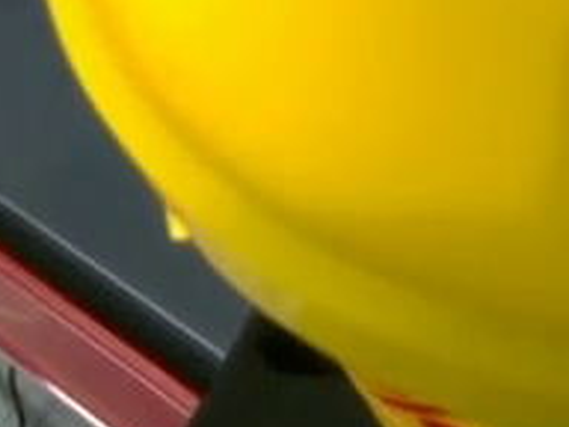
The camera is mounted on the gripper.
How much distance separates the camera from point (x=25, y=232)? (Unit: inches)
roughly 11.1 in

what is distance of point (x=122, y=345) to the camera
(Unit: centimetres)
roughly 26.3 cm

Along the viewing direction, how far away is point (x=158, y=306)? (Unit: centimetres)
roughly 26.2 cm

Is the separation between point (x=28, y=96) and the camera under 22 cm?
no

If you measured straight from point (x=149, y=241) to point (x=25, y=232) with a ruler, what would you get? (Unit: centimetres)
roughly 3.4 cm

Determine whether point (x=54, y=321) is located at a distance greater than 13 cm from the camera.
yes

